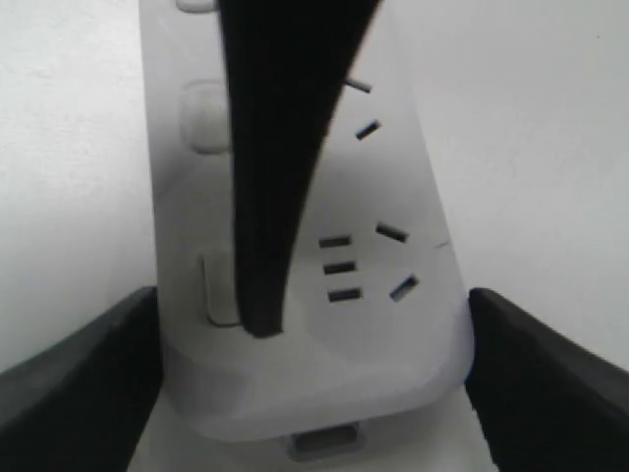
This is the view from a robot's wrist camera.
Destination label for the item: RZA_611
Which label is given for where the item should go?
The item should go to RZA_611.
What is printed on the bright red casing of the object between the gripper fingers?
The casing is white, not red.
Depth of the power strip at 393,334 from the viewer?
About 0.103 m.
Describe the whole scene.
A white power strip with a rounded end lies on a pale, plain surface. Dark gripper parts show at the lower left and lower right, on either side of its end. A long, dark, blurry object comes down from the top and covers part of the strip.
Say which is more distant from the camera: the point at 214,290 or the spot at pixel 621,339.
That would be the spot at pixel 621,339.
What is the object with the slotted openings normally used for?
Plugging in electrical devices.
